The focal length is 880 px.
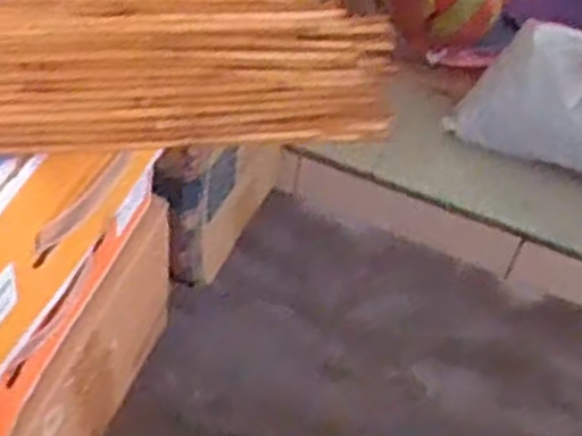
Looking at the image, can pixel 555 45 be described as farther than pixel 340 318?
No

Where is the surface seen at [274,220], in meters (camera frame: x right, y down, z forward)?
(-0.022, 0.004, 1.173)

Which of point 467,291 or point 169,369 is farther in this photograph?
point 169,369

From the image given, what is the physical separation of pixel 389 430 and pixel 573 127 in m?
0.609

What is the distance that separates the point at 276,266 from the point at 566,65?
1.559 ft

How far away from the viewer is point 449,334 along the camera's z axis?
1.151 m

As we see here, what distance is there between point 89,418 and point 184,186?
0.635 feet

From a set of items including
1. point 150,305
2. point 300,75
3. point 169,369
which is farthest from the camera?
point 169,369

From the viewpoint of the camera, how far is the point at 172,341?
4.492 feet

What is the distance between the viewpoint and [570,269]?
92.3 cm

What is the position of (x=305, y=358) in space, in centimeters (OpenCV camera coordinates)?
(2.1, 20.7, 131.7)

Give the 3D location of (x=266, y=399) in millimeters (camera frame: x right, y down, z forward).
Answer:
(-39, 284, 1397)

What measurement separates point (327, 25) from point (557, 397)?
2.762 ft

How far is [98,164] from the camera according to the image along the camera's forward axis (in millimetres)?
444

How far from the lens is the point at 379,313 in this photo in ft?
3.926

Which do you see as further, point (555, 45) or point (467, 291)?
point (467, 291)

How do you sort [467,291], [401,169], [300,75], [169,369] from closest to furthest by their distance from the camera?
[300,75]
[401,169]
[467,291]
[169,369]

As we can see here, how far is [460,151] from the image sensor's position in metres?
0.976

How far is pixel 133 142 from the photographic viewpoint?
1.312ft

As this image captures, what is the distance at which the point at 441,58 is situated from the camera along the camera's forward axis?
3.338ft

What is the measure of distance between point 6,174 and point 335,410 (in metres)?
1.057

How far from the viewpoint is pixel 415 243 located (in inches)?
41.83

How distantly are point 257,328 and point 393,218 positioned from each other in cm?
35.2
